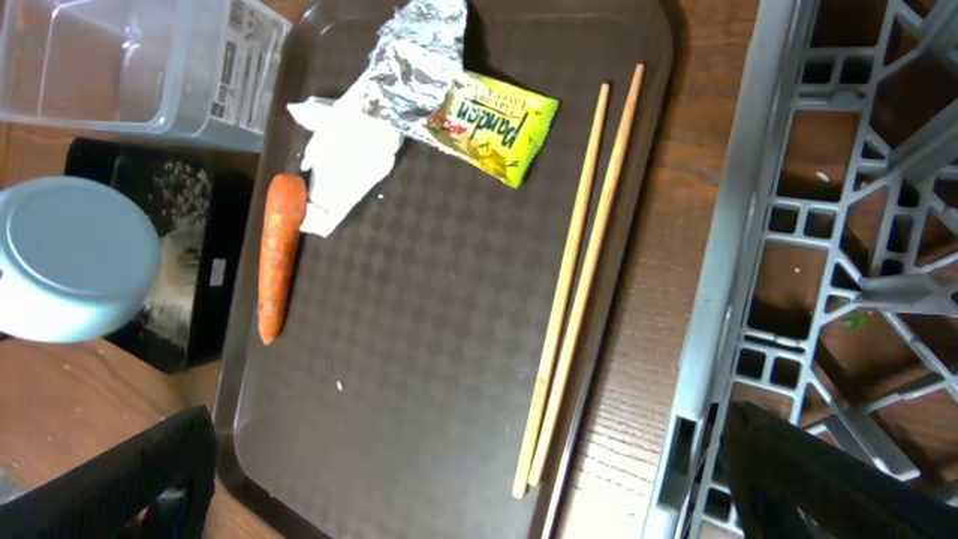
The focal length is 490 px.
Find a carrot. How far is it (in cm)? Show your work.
Location: (285, 214)
Edges: (263, 340), (291, 174)
Span in the image = sqrt((291 - 263)**2 + (340 - 174)**2) = 168 px
True span ~ 13.3 cm
Depth = focal length * true span / span in the image = 490 * 13.3 / 168 = 38.8 cm
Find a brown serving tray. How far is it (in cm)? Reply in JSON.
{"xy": [374, 458], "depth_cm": 33.9}
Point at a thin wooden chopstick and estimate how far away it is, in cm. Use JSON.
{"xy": [614, 172], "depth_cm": 26.2}
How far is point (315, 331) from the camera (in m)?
0.372
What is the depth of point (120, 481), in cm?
6.6
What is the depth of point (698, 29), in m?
0.252
